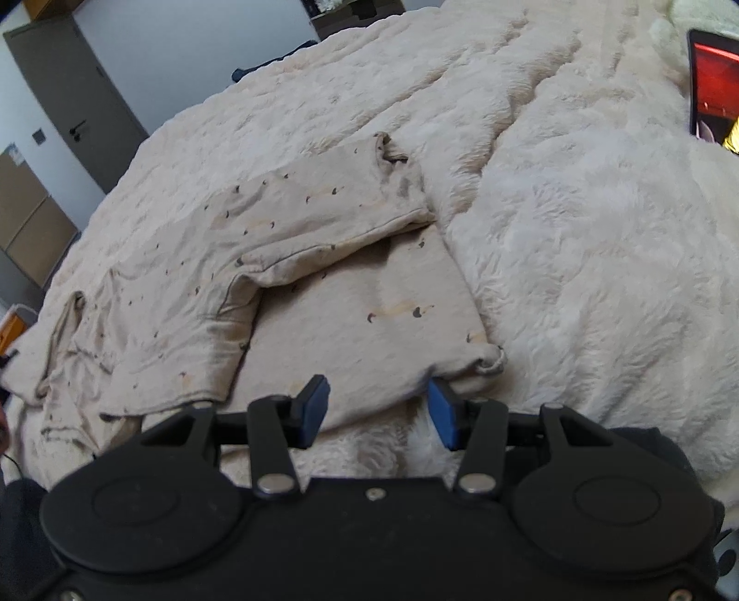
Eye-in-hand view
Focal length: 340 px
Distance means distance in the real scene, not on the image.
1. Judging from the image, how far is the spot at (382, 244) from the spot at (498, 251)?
About 8.4 centimeters apart.
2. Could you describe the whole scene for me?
A beige garment with a small scattered print lies loosely folded on a fluffy cream bedcover. A black gripper with two blue-tipped fingers reaches in from the bottom edge, and part of a screen showing a red image is visible at the upper right. In the background are pale walls, a grey door with a dark handle and some brown cardboard at the left.
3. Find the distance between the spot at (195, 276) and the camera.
The camera is 27.7 centimeters from the spot at (195, 276).
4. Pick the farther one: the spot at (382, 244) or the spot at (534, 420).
The spot at (382, 244) lies farther out.
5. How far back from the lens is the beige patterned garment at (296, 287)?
It's roughly 24.5 centimeters from the lens.
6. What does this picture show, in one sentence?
A black gripper with blue fingertips is held in front of a crumpled beige patterned garment on a bed with a fluffy cream cover.
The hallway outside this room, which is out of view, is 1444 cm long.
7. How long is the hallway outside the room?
1444 cm
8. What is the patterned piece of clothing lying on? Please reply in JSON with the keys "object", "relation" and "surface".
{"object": "beige patterned garment", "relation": "on", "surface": "fluffy cream bedcover"}
